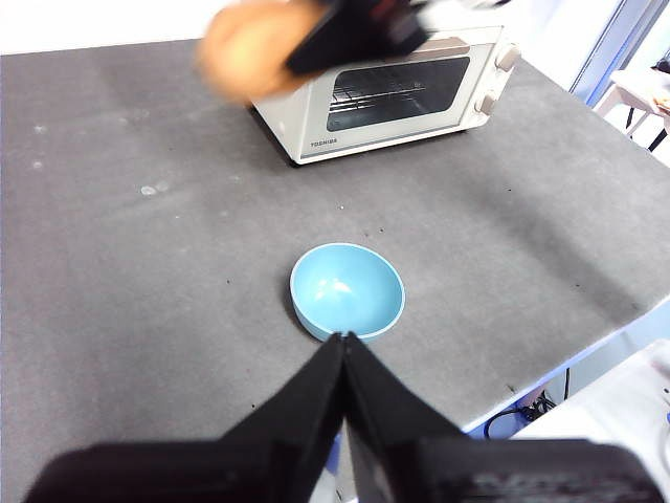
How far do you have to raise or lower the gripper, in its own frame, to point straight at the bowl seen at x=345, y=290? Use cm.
Move the gripper 16.0 cm down.

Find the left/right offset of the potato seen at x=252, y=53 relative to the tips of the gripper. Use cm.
4.9 cm left, approximately.

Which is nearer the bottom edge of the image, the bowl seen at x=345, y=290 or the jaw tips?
The jaw tips are nearer the bottom of the image than the bowl seen at x=345, y=290.

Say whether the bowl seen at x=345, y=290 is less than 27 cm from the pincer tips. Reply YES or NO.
NO

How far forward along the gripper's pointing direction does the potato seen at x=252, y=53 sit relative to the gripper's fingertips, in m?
Still 0.171 m.

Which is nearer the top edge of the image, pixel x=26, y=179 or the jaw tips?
Pixel x=26, y=179 is closer to the top edge than the jaw tips.

